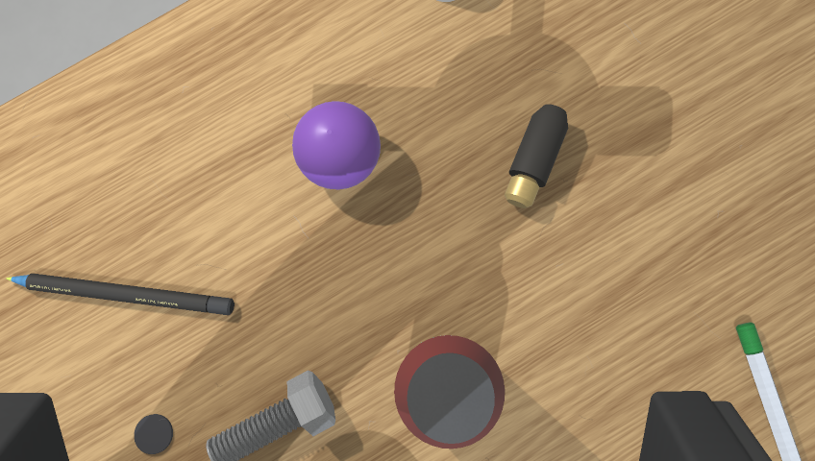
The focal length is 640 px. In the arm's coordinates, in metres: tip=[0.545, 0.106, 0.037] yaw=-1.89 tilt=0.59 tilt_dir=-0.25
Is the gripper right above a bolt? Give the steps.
Bolt: pixel (277, 420)
Spot straight below the gripper: (398, 388)
Error right in the picture ≈ -0.060 m
Error up in the picture ≈ -0.018 m
Picture right, in the arm's axes = (cos(yaw), sin(yaw)) = (cos(-1.89), sin(-1.89)) = (-0.314, -0.949)
Picture up, in the arm's axes = (-sin(yaw), cos(yaw)) = (0.949, -0.314)
Move = error right * picture right + error up * picture up = -0.060 * (-0.314, -0.949) + (-0.018) * (0.949, -0.314) = (0.002, 0.063) m
Goal = tip + move = (0.545, 0.106) + (0.002, 0.063) = (0.547, 0.169) m
Distance to move = sqrt(0.002^2 + 0.063^2) = 0.063 m
Lined up (within 0.02 m)? 0.063 >= 0.02, so no
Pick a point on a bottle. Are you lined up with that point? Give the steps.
Bottle: pixel (449, 392)
Spot straight below the gripper: (398, 388)
Error right in the picture ≈ 0.019 m
Error up in the picture ≈ 0.001 m
Picture right, in the arm's axes = (cos(yaw), sin(yaw)) = (cos(-1.89), sin(-1.89)) = (-0.314, -0.949)
Picture up, in the arm's axes = (-sin(yaw), cos(yaw)) = (0.949, -0.314)
Move = error right * picture right + error up * picture up = 0.019 * (-0.314, -0.949) + 0.001 * (0.949, -0.314) = (-0.005, -0.018) m
Goal = tip + move = (0.545, 0.106) + (-0.005, -0.018) = (0.540, 0.088) m
Distance to move = sqrt((-0.005)^2 + (-0.018)^2) = 0.019 m
Lined up (within 0.02 m)? 0.019 < 0.02, so yes
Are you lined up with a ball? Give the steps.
Ball: pixel (335, 145)
Spot straight below the gripper: (398, 388)
Error right in the picture ≈ -0.031 m
Error up in the picture ≈ 0.108 m
Picture right, in the arm's axes = (cos(yaw), sin(yaw)) = (cos(-1.89), sin(-1.89)) = (-0.314, -0.949)
Picture up, in the arm's axes = (-sin(yaw), cos(yaw)) = (0.949, -0.314)
Move = error right * picture right + error up * picture up = -0.031 * (-0.314, -0.949) + 0.108 * (0.949, -0.314) = (0.112, -0.004) m
Goal = tip + move = (0.545, 0.106) + (0.112, -0.004) = (0.657, 0.102) m
Distance to move = sqrt(0.112^2 + (-0.004)^2) = 0.112 m
Lined up (within 0.02 m)? 0.112 >= 0.02, so no
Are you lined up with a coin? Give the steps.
Coin: pixel (153, 434)
Spot straight below the gripper: (398, 388)
Error right in the picture ≈ -0.127 m
Error up in the picture ≈ -0.027 m
Picture right, in the arm's axes = (cos(yaw), sin(yaw)) = (cos(-1.89), sin(-1.89)) = (-0.314, -0.949)
Picture up, in the arm's axes = (-sin(yaw), cos(yaw)) = (0.949, -0.314)
Move = error right * picture right + error up * picture up = -0.127 * (-0.314, -0.949) + (-0.027) * (0.949, -0.314) = (0.014, 0.129) m
Goal = tip + move = (0.545, 0.106) + (0.014, 0.129) = (0.559, 0.235) m
Distance to move = sqrt(0.014^2 + 0.129^2) = 0.130 m
Lined up (within 0.02 m)? 0.130 >= 0.02, so no
